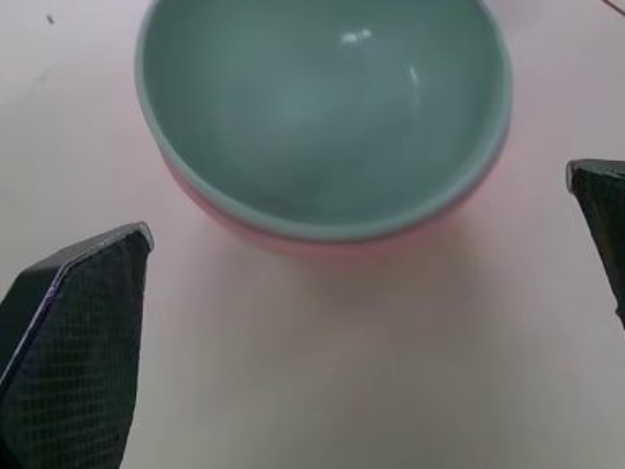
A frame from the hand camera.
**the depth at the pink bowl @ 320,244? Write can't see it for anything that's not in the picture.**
18 centimetres

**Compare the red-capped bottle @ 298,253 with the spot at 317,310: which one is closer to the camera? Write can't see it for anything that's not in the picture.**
can't see it

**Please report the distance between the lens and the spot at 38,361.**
7 centimetres

